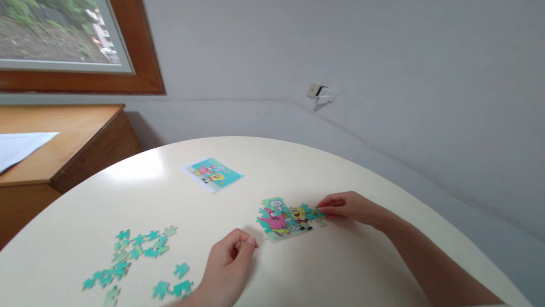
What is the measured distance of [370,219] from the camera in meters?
0.308

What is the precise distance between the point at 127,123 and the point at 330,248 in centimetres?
112.7

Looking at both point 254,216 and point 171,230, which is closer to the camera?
point 171,230

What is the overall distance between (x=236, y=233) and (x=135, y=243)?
0.172 m

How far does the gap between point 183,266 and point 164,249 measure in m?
0.045

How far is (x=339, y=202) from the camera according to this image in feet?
1.196

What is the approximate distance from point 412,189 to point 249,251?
59.1cm

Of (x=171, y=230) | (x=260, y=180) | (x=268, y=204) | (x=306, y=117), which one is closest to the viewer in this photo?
(x=171, y=230)

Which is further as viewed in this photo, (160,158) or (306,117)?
(306,117)

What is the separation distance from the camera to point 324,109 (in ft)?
3.349

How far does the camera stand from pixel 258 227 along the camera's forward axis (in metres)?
0.301

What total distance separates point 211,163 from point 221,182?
0.304 feet

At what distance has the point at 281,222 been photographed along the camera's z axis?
323mm

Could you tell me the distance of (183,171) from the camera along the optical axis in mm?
385

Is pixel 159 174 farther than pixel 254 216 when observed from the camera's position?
Yes

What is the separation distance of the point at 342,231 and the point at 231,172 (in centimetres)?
27.5

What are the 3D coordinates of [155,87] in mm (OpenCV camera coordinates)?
(-664, -506, 852)

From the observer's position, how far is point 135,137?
0.911 metres

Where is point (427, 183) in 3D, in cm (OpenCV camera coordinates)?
(45.2, 12.5, 62.3)

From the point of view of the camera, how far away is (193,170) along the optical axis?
0.398 m

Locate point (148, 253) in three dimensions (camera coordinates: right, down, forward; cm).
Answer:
(-18.7, 20.3, 21.5)

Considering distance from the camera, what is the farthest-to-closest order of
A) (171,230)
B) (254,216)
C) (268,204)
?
(268,204) > (254,216) > (171,230)

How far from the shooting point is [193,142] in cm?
50.6
